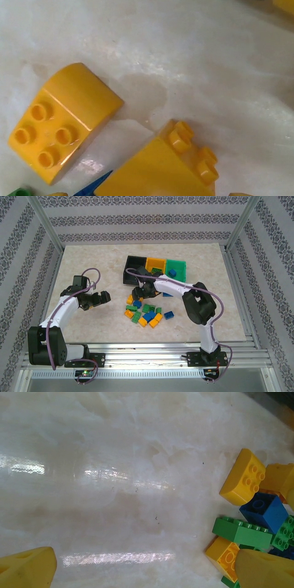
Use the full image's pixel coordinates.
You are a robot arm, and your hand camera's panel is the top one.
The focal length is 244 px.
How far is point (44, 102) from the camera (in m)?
0.113
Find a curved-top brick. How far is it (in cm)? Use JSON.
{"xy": [63, 122], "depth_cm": 11.2}
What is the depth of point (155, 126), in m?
0.123
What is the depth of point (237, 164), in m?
0.116
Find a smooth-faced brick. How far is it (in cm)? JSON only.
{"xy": [159, 188], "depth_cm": 9.3}
